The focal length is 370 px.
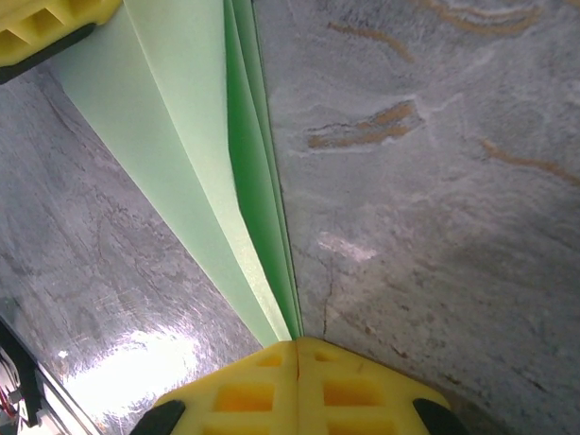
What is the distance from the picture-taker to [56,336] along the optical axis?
0.23 metres

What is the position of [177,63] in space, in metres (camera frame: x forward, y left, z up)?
(0.098, 0.030, 0.041)

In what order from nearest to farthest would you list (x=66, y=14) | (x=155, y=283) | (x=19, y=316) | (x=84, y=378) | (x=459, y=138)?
(x=459, y=138) < (x=66, y=14) < (x=155, y=283) < (x=84, y=378) < (x=19, y=316)

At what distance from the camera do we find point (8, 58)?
10.0 centimetres

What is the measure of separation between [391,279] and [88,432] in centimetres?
25.3

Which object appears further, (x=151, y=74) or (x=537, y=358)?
(x=151, y=74)

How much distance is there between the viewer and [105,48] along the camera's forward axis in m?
0.12

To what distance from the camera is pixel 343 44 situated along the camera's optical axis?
6.9cm

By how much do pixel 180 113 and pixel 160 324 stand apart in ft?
0.27

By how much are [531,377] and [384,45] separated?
0.204 feet

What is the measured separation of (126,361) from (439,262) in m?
0.16

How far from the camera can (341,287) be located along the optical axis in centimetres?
8.2

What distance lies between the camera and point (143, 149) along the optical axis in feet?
0.39

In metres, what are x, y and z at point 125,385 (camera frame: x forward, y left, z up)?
(0.176, 0.079, -0.081)

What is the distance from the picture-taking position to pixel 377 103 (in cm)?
6.7

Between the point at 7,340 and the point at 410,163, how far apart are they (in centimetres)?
36.7

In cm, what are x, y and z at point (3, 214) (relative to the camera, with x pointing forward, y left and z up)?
(23.7, 18.4, 0.2)

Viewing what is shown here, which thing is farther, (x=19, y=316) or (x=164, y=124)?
(x=19, y=316)

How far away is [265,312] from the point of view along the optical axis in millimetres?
100

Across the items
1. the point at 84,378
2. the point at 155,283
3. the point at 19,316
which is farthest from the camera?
the point at 19,316

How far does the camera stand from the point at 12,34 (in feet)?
0.32

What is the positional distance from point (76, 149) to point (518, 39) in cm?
15.4

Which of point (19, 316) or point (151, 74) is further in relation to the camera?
point (19, 316)
